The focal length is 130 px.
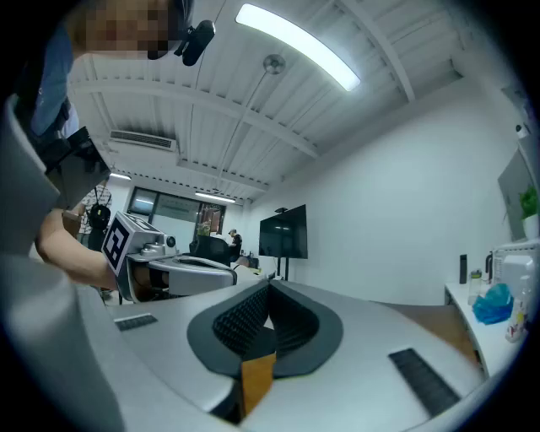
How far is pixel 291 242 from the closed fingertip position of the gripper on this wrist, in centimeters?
161.5

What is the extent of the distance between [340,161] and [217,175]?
2.51 metres

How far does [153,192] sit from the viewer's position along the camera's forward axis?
326.5cm

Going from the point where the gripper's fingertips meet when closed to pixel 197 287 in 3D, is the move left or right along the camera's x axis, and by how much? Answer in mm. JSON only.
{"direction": "left", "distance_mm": 70}

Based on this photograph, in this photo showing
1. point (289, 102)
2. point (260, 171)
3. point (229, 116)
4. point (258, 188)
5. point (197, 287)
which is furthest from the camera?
point (258, 188)

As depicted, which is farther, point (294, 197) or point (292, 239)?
point (294, 197)

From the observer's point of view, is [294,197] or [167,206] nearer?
[294,197]

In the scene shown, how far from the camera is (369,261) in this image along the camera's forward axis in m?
1.06

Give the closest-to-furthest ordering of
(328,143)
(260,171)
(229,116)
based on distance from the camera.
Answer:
(229,116), (328,143), (260,171)

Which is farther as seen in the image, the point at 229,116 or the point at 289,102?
the point at 229,116

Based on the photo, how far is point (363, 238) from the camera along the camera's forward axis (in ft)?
3.86

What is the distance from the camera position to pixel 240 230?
4372mm

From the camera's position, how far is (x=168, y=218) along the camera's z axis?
340.1cm

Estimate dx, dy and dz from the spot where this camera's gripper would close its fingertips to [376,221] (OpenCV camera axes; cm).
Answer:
(110.0, 1.4, 97.1)

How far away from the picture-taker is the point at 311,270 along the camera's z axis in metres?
1.69

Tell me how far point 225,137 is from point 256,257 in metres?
2.82

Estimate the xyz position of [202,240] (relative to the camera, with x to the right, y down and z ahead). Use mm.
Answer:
(-485, 186, 841)

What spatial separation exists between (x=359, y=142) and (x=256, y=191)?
9.354 ft

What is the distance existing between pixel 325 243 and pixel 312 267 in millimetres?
396

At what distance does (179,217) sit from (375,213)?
4.71 metres

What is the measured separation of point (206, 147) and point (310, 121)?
1887mm

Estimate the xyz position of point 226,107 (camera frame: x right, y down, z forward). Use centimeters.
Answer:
(-53.1, -131.9, 124.6)

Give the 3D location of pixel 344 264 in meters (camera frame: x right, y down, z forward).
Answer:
(0.865, 0.574, 1.296)

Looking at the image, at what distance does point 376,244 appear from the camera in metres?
1.04

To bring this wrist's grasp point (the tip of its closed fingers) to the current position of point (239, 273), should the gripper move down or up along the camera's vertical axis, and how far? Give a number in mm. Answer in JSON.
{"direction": "down", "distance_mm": 671}

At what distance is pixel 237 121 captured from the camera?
1609mm

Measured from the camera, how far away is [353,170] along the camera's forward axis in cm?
140.0
